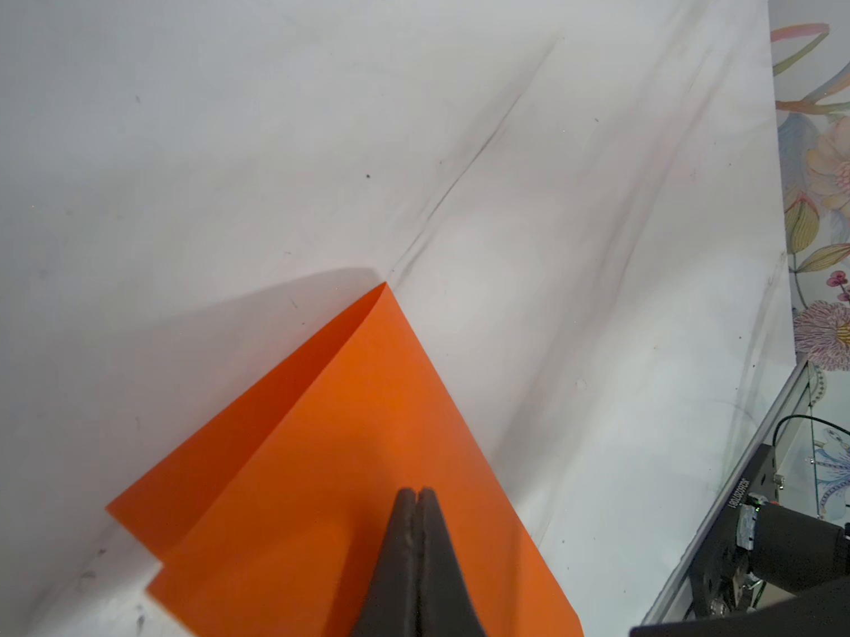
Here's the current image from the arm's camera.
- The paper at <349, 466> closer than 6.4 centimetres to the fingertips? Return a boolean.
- True
